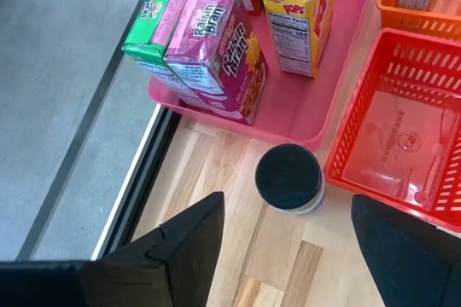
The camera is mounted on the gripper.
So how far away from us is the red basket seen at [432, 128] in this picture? 27.3 cm
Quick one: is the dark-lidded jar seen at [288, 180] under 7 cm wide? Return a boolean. true
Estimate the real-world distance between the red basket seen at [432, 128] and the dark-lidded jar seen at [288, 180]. 18.2 cm
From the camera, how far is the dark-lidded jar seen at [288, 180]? 18.3 cm
